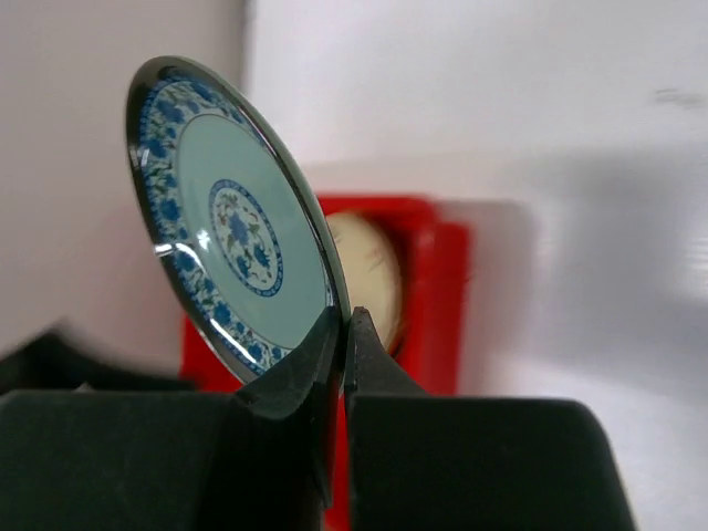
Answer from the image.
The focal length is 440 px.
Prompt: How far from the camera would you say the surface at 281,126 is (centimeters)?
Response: 56.9 cm.

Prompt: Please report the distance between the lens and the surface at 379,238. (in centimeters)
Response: That's 37.3 cm.

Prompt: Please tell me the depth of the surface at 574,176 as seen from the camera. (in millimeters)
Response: About 296 mm from the camera.

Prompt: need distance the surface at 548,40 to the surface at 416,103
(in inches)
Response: About 4.9 in.

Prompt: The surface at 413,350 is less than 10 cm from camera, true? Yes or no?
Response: No.

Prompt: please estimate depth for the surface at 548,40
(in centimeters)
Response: That's 31.0 cm.

